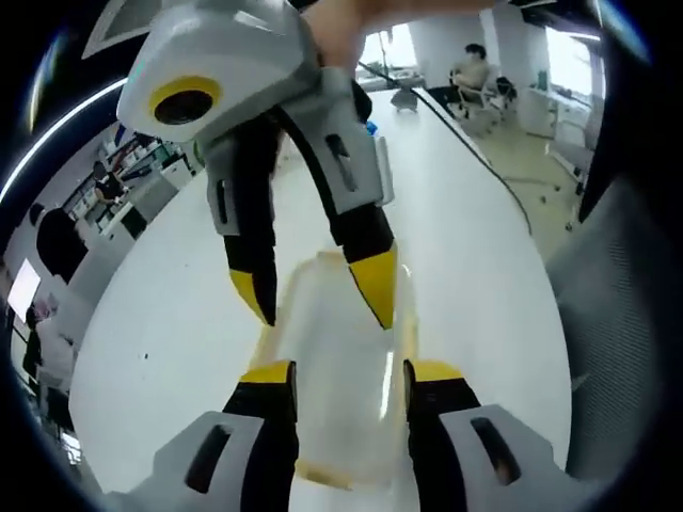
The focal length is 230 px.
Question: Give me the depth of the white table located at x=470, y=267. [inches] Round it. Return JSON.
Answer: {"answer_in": 10}

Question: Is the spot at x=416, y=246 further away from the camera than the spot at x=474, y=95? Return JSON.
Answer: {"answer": false}

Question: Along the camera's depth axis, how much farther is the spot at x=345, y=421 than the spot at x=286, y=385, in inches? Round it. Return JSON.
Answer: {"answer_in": 3}

